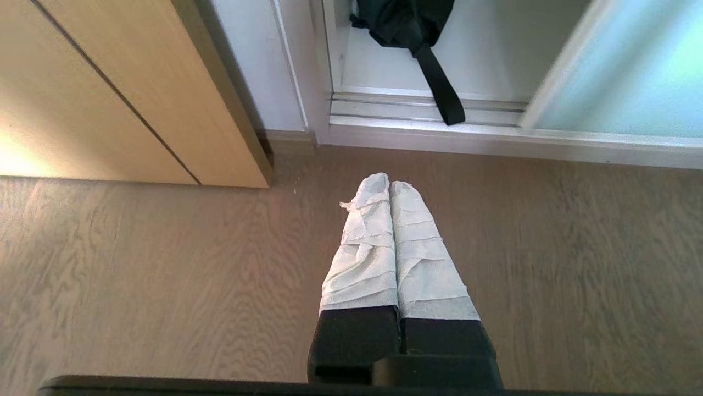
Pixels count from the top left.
Prompt: Find the distance between the point at (x=116, y=189) and the camera. Roughly is fine.
Response: 821 millimeters

Prompt: Please compare the point at (x=461, y=184) and the point at (x=218, y=101) and say which is nearer to the camera.
Response: the point at (x=218, y=101)

Prompt: What's the range from the camera to the point at (x=81, y=18)? Roughly is fine.
Response: 406 millimeters

Prompt: distance camera the point at (x=440, y=125)
Roughly is fine.
Response: 798 millimeters

Prompt: What distance is the point at (x=291, y=221) from the camera at? Roughly is fine.
Response: 782 millimeters

